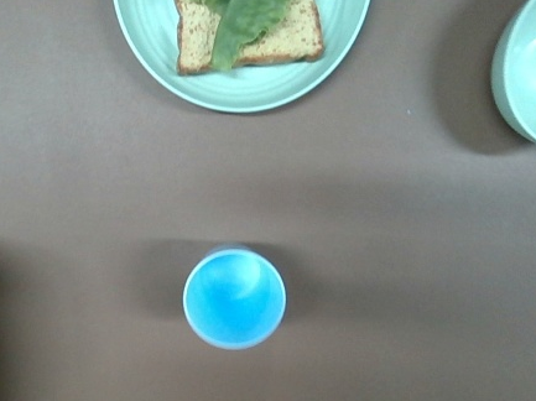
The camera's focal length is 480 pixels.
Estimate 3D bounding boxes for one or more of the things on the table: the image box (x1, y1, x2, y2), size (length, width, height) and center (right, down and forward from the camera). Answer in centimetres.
1. blue cup: [183, 246, 286, 350]; [7.5, 7.0, 7.7]; [-3.0, 7.8, 40.0] cm

